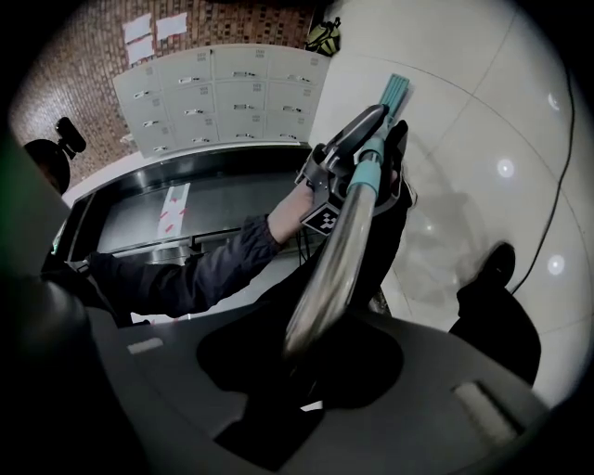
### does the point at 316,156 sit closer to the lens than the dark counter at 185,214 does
Yes

